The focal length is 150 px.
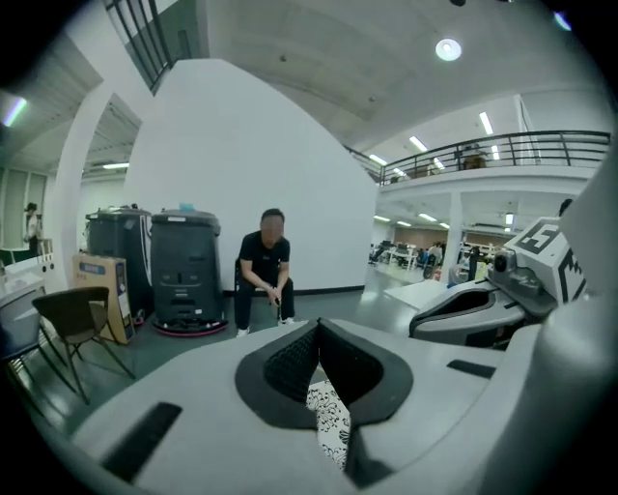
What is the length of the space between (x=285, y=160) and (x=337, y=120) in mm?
5006

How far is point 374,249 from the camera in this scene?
21.655ft

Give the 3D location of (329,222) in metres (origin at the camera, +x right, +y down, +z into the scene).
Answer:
(0.241, -0.392, 2.282)

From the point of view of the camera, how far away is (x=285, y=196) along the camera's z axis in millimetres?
1940

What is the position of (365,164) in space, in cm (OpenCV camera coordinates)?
(177.4, -289.2, 456.2)

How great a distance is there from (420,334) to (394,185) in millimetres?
5049

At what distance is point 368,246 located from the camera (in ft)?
8.847

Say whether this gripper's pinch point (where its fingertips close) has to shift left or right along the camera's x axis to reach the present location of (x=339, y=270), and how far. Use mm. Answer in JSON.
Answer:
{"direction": "right", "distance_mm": 421}

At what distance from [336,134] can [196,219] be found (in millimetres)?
6932

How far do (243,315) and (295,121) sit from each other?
101.89 inches

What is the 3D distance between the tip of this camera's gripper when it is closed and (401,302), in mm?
677

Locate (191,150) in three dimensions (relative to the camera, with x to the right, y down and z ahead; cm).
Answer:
(-156.7, -124.4, 133.3)

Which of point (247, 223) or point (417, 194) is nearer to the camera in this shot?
point (247, 223)

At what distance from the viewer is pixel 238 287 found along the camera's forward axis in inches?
45.98

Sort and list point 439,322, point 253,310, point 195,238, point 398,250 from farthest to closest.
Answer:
point 398,250, point 253,310, point 195,238, point 439,322

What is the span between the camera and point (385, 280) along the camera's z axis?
11.565 feet

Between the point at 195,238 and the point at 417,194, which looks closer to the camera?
the point at 195,238

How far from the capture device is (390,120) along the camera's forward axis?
12.464 feet

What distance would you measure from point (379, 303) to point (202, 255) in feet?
8.060

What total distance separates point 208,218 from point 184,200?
36.04 inches

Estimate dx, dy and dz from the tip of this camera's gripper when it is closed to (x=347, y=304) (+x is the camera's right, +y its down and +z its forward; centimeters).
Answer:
(48.4, 80.0, 199.4)

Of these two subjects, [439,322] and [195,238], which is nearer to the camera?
[439,322]

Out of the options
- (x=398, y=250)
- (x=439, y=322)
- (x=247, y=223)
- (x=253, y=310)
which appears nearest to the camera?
(x=439, y=322)

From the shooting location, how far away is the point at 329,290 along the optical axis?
2.449 m

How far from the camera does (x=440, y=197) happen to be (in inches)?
122.01

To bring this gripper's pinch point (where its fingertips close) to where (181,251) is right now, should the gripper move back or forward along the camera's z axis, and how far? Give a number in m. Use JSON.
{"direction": "forward", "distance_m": 0.785}

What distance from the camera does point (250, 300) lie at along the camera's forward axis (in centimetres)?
118.2
